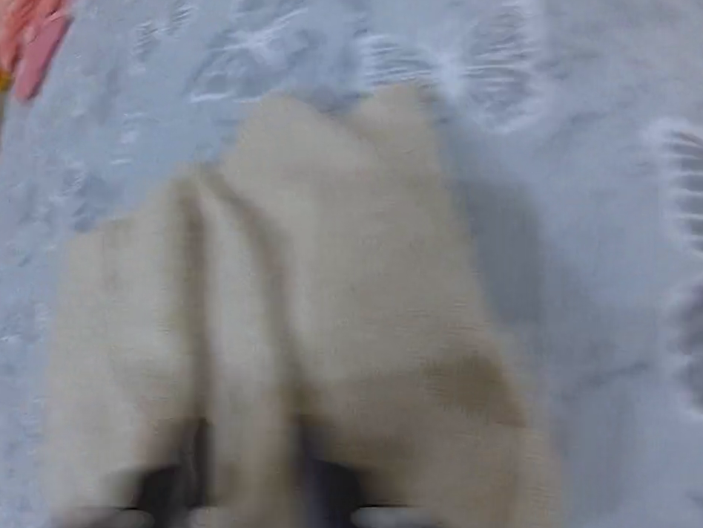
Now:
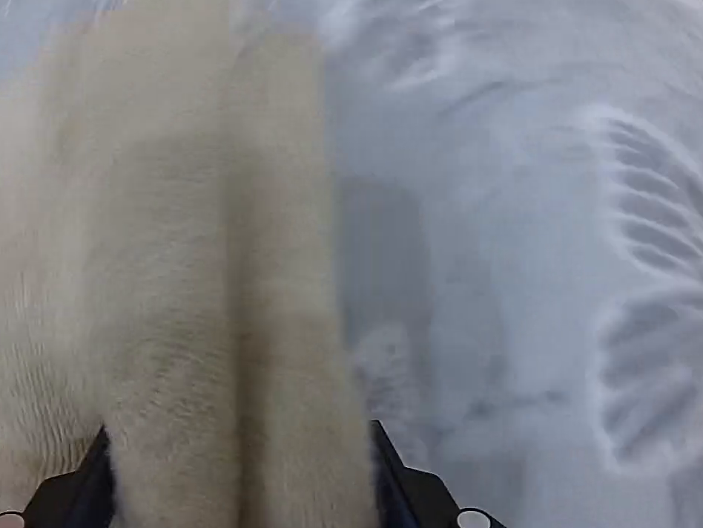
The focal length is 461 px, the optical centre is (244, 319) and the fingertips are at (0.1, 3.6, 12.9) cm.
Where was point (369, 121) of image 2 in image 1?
[486, 161]
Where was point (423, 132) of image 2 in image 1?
[526, 169]
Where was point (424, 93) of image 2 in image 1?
[523, 134]
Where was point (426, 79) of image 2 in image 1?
[523, 121]
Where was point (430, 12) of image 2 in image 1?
[514, 57]
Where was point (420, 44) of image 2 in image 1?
[513, 89]
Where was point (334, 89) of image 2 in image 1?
[456, 136]
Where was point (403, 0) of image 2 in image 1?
[491, 47]
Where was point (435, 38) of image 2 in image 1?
[524, 82]
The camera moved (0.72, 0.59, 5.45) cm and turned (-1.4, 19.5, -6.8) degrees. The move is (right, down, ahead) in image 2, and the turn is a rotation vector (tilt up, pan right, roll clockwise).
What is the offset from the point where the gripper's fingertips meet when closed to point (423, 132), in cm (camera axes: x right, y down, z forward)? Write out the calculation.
Same point in image 1: (526, 169)
Lens distortion: large, but it has little effect on this depth
Without the rotation = (526, 169) rotated by (1.4, -19.5, 6.8) degrees = (357, 199)
Shift in y = 199 - 132 = 67 px
Pixels from centre = 199 - 319 = -120 px
Depth = (focal length * move down - pixels from centre * move ahead) / shift = (461 * 0.59 - (-120) * 5.45) / 67 = (271.99 - (-654)) / 67 = 925.99 / 67 = 13.8 cm
Right of the camera ≈ 6.0 cm
Down from the camera ≈ -6.3 cm
From the fingertips = (right, down, depth) - fingertips = (6.0, -6.3, 13.8) - (0.1, 3.6, 12.9) = (5.9, -9.9, 0.9) cm
Between the fingers? no
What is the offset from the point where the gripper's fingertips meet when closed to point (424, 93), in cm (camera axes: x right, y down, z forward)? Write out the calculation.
Same point in image 1: (523, 134)
Lens distortion: large, but it has little effect on this depth
Without the rotation = (523, 134) rotated by (1.4, -19.5, 6.8) degrees = (358, 168)
Shift in y = 168 - 93 = 75 px
Pixels from centre = 168 - 319 = -151 px
Depth = (focal length * move down - pixels from centre * move ahead) / shift = (461 * 0.59 - (-151) * 5.45) / 75 = (271.99 - (-822.95)) / 75 = 1094.94 / 75 = 14.6 cm
Right of the camera ≈ 6.7 cm
Down from the camera ≈ -8.3 cm
From the fingertips = (right, down, depth) - fingertips = (6.7, -8.3, 14.6) - (0.1, 3.6, 12.9) = (6.6, -11.9, 1.7) cm
Between the fingers? no
